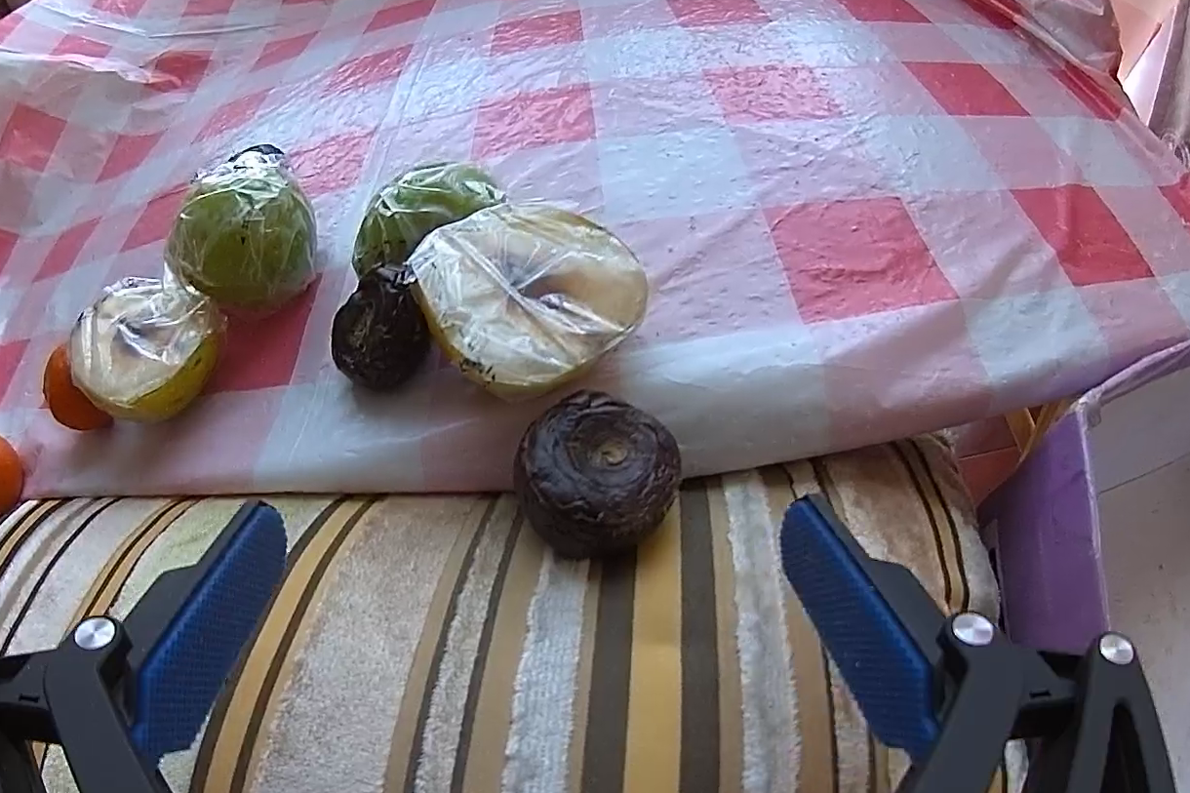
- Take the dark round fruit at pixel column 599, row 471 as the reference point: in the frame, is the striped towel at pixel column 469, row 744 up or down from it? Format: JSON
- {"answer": "down"}
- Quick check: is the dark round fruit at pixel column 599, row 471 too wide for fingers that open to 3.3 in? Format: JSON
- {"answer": false}
